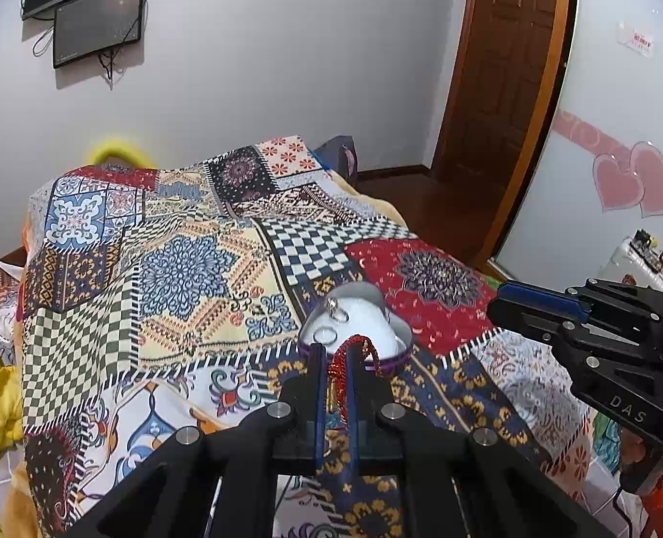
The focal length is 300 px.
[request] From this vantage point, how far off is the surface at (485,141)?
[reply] 63.9 in.
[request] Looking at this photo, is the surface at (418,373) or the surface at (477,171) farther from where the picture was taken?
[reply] The surface at (477,171).
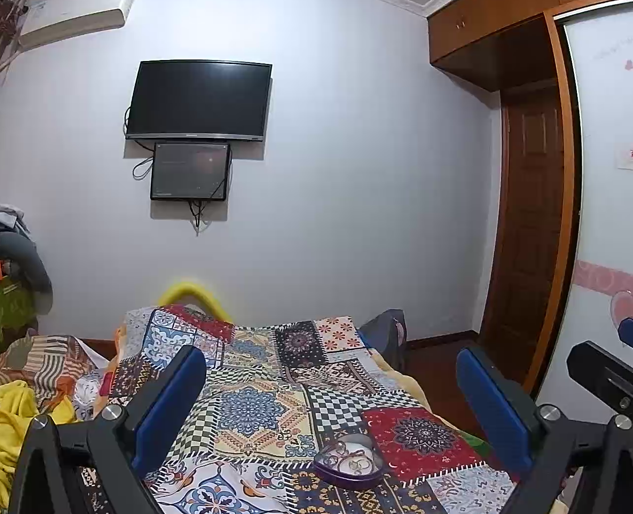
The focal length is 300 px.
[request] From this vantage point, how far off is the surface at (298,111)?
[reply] 59.5 in.
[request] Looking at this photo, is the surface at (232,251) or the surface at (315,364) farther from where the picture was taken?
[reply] The surface at (232,251).
